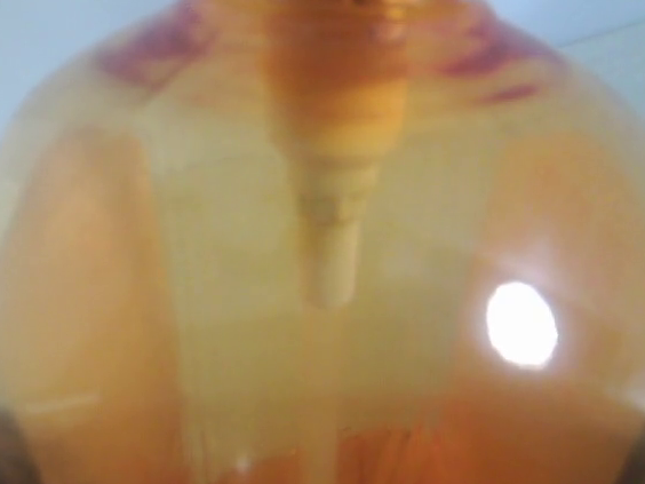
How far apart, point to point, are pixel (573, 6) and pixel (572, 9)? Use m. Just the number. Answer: 0.002
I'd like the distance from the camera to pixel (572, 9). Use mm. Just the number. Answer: 407
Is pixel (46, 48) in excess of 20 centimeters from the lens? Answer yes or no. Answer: Yes
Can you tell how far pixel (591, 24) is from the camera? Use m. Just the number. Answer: 0.414
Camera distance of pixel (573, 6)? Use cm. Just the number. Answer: 40.6
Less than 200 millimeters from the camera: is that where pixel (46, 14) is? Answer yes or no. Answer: No
